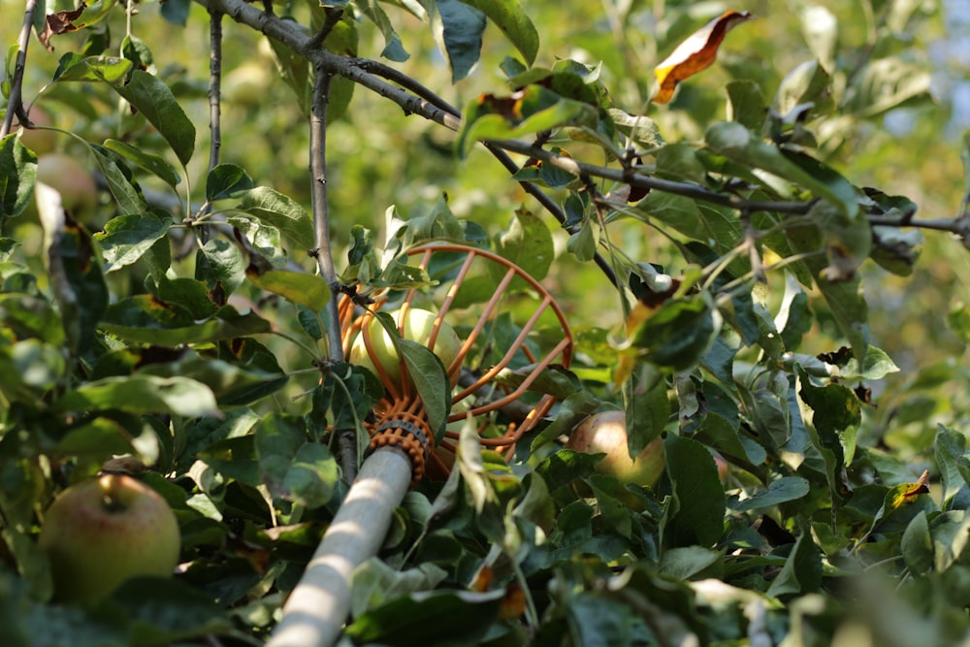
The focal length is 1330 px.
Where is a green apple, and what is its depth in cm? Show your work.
Location: (108, 536)
Edges: (49, 558), (173, 512)
Size in the image = √((173 − 49)² + (558 − 512)²) = 132 px
Actual size ≈ 6.3 cm
Distance = focal length × actual size ÷ size in the image = 1330 × 6.3 ÷ 132 = 63.5 cm
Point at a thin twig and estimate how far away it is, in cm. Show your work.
Location: (327, 251)
Edges: (315, 68), (350, 481)
Size in the image = √((350 − 315)² + (481 − 68)²) = 414 px
Actual size ≈ 26.5 cm
Distance = focal length × actual size ÷ size in the image = 1330 × 26.5 ÷ 414 = 85.1 cm
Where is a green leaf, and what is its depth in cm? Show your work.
Location: (177, 332)
Edges: (103, 320), (270, 330)
Size in the image = √((270 − 103)² + (330 − 320)²) = 167 px
Actual size ≈ 8.8 cm
Distance = focal length × actual size ÷ size in the image = 1330 × 8.8 ÷ 167 = 70.1 cm
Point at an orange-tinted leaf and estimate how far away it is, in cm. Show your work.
Location: (695, 53)
Edges: (653, 97), (750, 12)
Size in the image = √((750 − 653)² + (97 − 12)²) = 129 px
Actual size ≈ 7.0 cm
Distance = focal length × actual size ÷ size in the image = 1330 × 7.0 ÷ 129 = 72.2 cm
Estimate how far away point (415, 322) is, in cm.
87.1
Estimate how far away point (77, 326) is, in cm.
64.1
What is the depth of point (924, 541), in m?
0.746
